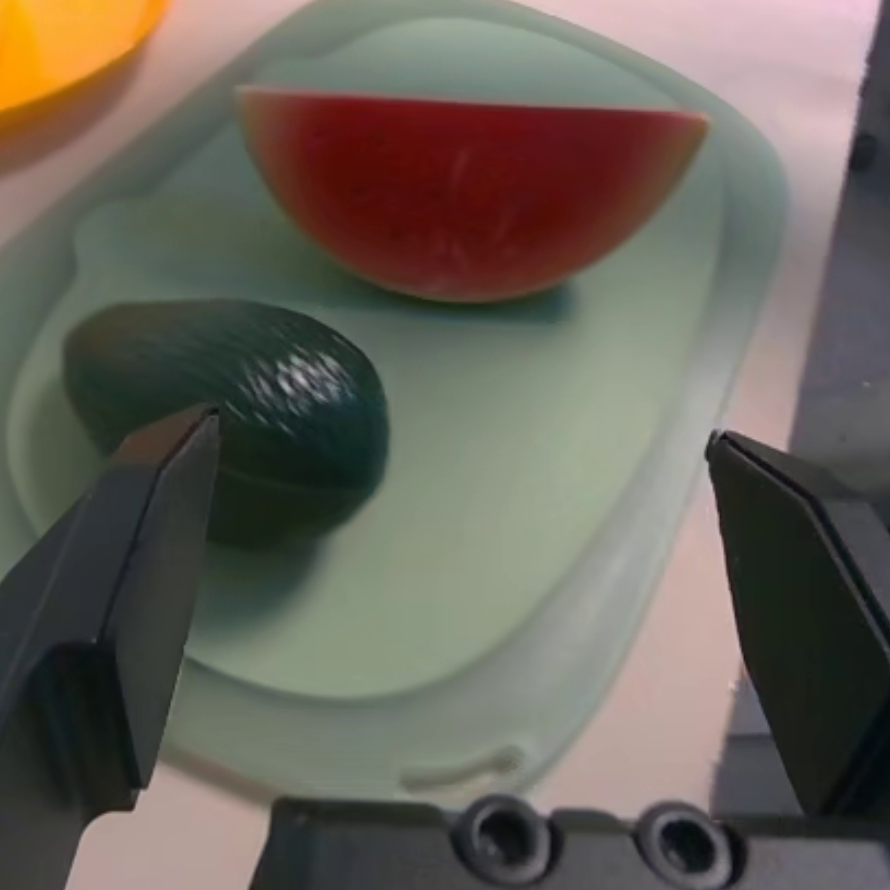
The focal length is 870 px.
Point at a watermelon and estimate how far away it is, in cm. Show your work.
Position in the image: (453, 202)
Opposite edges: (273, 189), (655, 211)
Apparent size = sqrt((655 - 273)**2 + (211 - 189)**2) = 383 px
Actual size ~ 11.1 cm
Distance from the camera = focal length * actual size / apparent size = 870 * 11.1 / 383 = 25.2 cm
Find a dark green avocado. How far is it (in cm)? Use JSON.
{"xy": [294, 390], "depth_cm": 19.0}
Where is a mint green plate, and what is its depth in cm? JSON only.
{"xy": [429, 657], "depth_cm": 22.2}
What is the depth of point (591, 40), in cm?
38.7
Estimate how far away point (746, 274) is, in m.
0.314
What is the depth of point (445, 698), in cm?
21.6
